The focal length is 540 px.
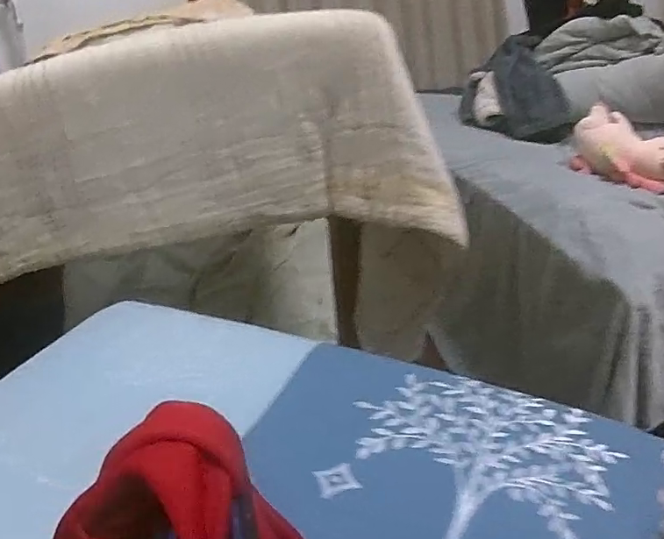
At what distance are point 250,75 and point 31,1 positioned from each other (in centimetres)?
216.3

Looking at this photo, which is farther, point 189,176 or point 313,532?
point 189,176

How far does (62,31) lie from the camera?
84.85 inches

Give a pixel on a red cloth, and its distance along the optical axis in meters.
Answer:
(176, 486), 0.099 meters

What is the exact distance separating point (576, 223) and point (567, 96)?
83.5 centimetres

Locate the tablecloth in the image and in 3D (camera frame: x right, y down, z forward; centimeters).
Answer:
[475,467], at (10.6, 13.3, 35.4)

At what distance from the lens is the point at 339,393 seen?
1.414 feet

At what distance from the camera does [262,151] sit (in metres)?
0.669

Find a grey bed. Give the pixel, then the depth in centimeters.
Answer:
(641, 223), 88.1 centimeters

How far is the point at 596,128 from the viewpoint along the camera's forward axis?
1150mm

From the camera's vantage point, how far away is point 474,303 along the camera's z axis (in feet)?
4.077

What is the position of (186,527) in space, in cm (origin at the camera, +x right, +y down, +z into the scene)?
(-2.7, 5.0, 9.3)

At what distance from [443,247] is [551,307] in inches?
13.64

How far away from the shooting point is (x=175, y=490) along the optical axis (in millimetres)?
98

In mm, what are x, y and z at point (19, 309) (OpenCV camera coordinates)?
(-1076, 111, 1649)

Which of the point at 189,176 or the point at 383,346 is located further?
the point at 383,346

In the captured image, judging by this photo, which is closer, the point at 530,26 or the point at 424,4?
the point at 424,4

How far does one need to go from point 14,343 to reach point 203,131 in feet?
4.016

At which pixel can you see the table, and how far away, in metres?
(46, 424), 0.404 metres

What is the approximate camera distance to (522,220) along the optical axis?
3.282 ft

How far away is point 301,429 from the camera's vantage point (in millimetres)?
394
